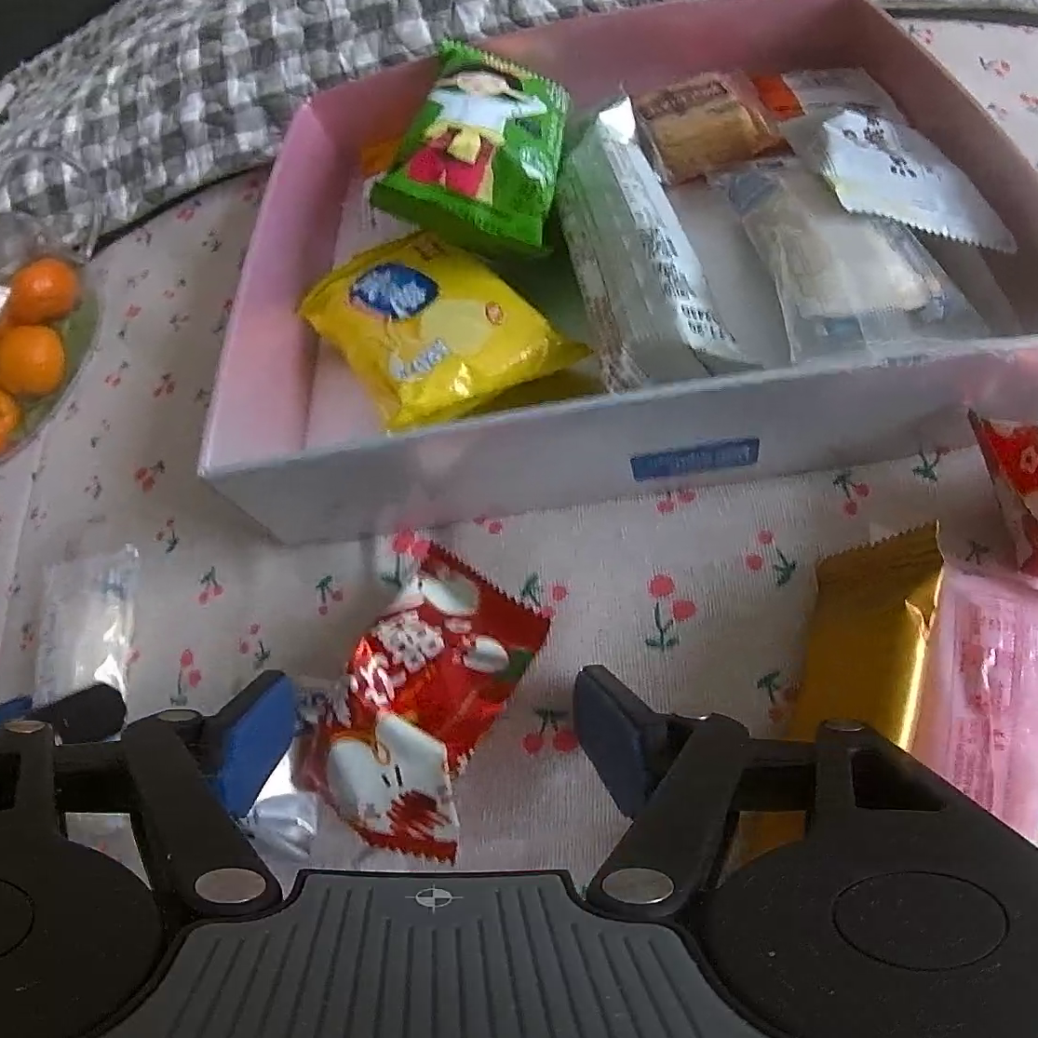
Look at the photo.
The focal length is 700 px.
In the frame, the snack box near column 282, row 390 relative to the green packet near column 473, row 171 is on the left.
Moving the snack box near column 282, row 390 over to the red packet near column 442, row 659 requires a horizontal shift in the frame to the right.
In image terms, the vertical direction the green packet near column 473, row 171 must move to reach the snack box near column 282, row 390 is down.
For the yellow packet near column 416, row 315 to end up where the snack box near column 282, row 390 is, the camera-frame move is 4.4 centimeters to the left, 2.0 centimeters down and 1.6 centimeters forward.
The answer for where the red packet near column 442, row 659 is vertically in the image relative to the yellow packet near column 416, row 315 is down.
